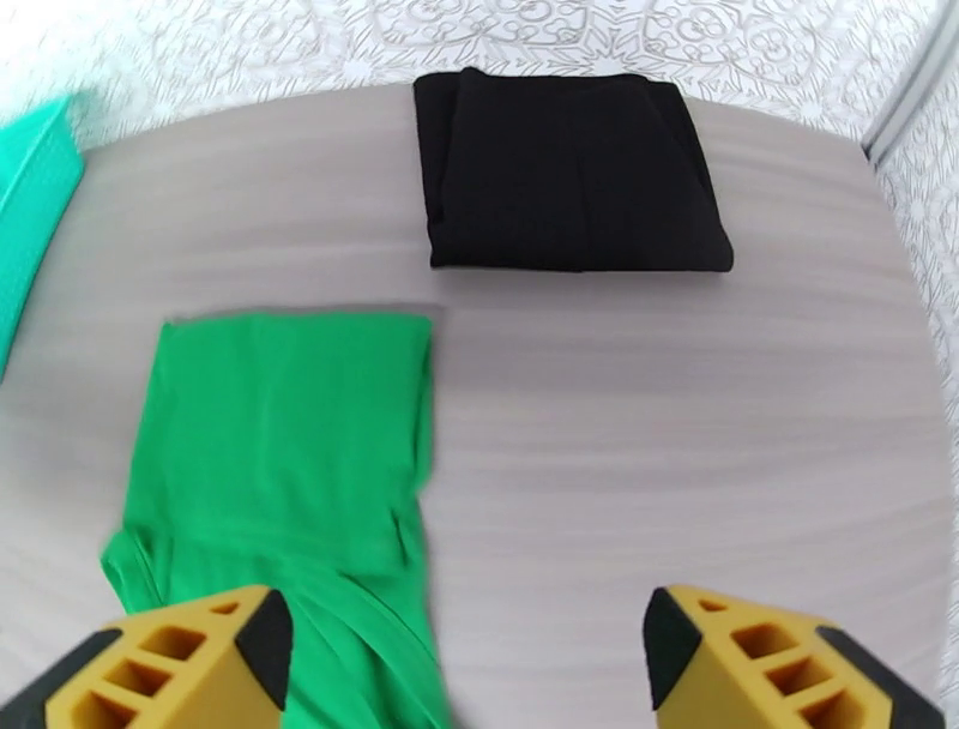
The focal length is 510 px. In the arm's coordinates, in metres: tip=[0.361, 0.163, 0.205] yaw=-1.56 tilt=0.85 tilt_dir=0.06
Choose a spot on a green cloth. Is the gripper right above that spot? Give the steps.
Green cloth: at (284, 451)
Where the gripper would land: (498, 582)
Gap right in the picture ≈ -0.132 m
Gap up in the picture ≈ 0.075 m
Picture right, in the arm's axes = (cos(yaw), sin(yaw)) = (cos(-1.56), sin(-1.56)) = (0.011, -1.000)
Picture up, in the arm's axes = (-sin(yaw), cos(yaw)) = (1.000, 0.011)
Move = gap right × picture right + gap up × picture up = -0.132 × (0.011, -1.000) + 0.075 × (1.000, 0.011) = (0.074, 0.133) m
Target = tip + move = (0.361, 0.163) + (0.074, 0.133) = (0.435, 0.296) m
Length of the move = √(0.074² + 0.133²) = 0.152 m
Lined up (within 0.02 m)? 0.152 ≥ 0.02, so no
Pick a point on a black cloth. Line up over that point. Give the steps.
Black cloth: at (550, 173)
Where the gripper would land: (498, 582)
Gap right in the picture ≈ 0.042 m
Gap up in the picture ≈ 0.255 m
Picture right, in the arm's axes = (cos(yaw), sin(yaw)) = (cos(-1.56), sin(-1.56)) = (0.011, -1.000)
Picture up, in the arm's axes = (-sin(yaw), cos(yaw)) = (1.000, 0.011)
Move = gap right × picture right + gap up × picture up = 0.042 × (0.011, -1.000) + 0.255 × (1.000, 0.011) = (0.255, -0.039) m
Target = tip + move = (0.361, 0.163) + (0.255, -0.039) = (0.616, 0.124) m
Length of the move = √(0.255² + (-0.039)²) = 0.258 m
Lined up before moving (within 0.02 m)? 0.258 ≥ 0.02, so no
